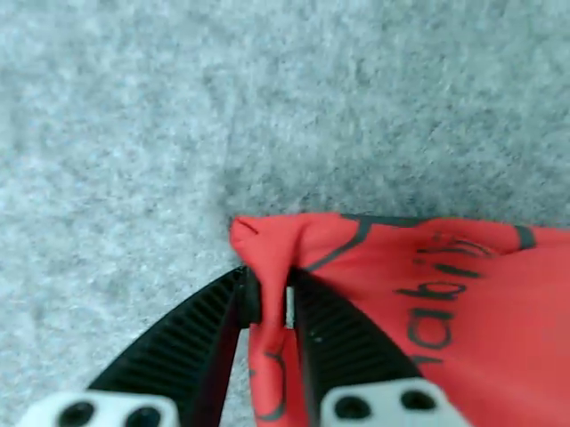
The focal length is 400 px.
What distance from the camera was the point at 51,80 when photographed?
0.12 m

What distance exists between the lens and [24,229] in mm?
136

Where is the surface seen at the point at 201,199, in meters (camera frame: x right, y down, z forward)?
(-0.024, -0.003, 0.134)

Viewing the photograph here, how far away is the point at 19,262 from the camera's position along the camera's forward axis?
139 mm

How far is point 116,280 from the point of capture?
14.2 centimetres

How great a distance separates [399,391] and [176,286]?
0.288 ft

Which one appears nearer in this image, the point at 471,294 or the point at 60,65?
the point at 60,65

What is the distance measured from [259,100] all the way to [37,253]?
3.59 inches

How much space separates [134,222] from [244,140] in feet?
0.15

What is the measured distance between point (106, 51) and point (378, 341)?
11.0 centimetres

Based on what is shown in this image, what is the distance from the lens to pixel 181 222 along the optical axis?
0.14m

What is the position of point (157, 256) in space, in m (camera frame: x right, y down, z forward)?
(-0.040, 0.017, 0.139)

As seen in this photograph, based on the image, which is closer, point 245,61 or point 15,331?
point 245,61

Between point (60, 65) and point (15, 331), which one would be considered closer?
point (60, 65)

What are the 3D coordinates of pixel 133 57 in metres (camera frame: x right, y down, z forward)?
(-0.042, -0.045, 0.121)

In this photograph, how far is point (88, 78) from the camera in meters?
0.12

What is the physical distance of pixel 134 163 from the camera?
0.426 ft

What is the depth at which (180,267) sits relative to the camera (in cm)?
14.1

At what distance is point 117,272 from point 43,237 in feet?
0.09

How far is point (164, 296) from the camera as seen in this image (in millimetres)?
144

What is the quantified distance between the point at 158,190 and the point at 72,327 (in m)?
0.06
